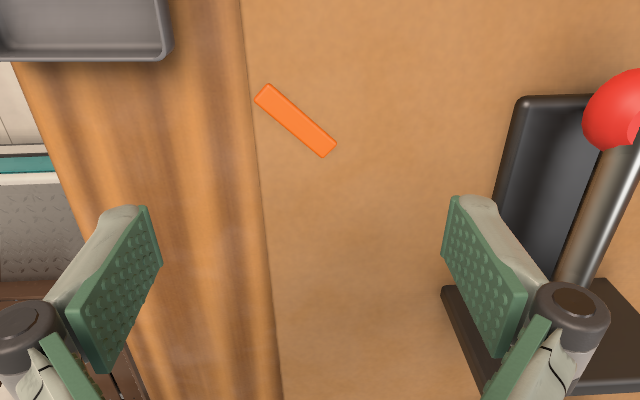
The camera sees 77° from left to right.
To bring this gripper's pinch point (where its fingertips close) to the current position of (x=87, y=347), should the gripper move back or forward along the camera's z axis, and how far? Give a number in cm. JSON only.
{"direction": "back", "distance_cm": 3.8}

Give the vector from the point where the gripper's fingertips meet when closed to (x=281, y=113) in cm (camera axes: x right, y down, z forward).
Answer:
(-1.4, -5.4, 7.3)

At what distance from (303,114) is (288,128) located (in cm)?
1.1

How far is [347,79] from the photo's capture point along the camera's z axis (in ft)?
0.667

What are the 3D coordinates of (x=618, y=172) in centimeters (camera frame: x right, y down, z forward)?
(14.0, -1.3, 18.9)

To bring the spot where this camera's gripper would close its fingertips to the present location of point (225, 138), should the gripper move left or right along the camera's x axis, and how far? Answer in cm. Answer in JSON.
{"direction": "left", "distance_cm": 4.6}

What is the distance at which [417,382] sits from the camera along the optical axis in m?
0.344

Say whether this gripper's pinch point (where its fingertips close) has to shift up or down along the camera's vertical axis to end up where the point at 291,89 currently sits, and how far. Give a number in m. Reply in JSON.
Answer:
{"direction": "up", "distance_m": 0.066}

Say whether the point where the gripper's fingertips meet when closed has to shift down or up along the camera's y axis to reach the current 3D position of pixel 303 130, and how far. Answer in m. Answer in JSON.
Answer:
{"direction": "up", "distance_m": 0.047}

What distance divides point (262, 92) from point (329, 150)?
0.155 ft

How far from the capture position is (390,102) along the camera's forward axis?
21.1cm

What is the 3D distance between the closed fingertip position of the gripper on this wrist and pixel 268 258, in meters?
0.134

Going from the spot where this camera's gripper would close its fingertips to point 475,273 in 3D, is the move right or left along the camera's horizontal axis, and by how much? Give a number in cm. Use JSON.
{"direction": "right", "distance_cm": 5.0}

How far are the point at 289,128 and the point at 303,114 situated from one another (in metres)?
0.011

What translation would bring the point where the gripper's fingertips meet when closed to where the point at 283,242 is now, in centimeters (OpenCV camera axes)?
(-1.7, 1.7, 12.1)

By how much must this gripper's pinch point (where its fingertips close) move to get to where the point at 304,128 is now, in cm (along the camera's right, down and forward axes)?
(-0.2, -4.8, 7.8)

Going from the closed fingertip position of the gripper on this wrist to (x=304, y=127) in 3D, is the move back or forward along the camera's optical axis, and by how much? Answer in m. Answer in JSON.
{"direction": "forward", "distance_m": 0.078}

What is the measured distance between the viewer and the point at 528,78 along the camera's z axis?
20.8cm

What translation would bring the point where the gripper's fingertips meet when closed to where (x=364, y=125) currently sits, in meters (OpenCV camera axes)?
(0.030, -0.050, 0.081)

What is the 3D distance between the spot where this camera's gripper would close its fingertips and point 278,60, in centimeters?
10.0
